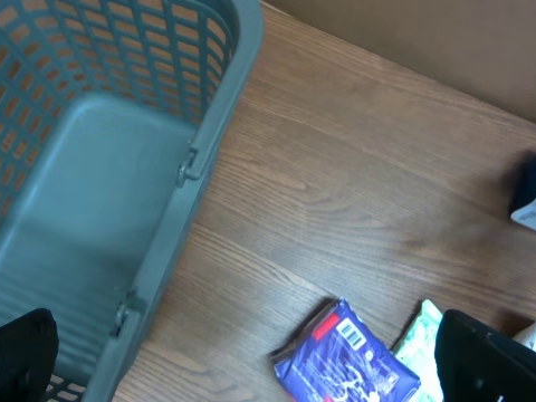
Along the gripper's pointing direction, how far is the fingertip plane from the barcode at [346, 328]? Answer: 24.6 cm
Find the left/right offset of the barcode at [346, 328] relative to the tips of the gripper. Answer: right by 12.5 cm
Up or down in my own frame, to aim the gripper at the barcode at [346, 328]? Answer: down
